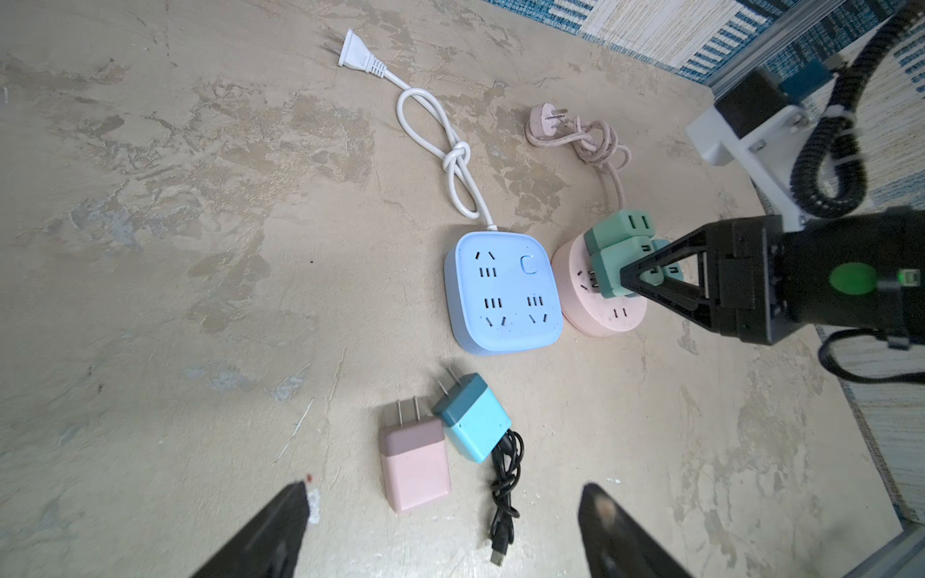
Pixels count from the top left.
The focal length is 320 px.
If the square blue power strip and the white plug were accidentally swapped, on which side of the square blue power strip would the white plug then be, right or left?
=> Right
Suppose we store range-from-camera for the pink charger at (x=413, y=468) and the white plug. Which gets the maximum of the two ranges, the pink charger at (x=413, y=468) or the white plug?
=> The white plug
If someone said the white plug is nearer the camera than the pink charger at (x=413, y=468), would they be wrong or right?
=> Wrong
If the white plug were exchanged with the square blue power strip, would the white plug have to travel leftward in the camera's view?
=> No
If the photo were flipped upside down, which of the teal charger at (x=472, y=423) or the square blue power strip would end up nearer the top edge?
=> The teal charger
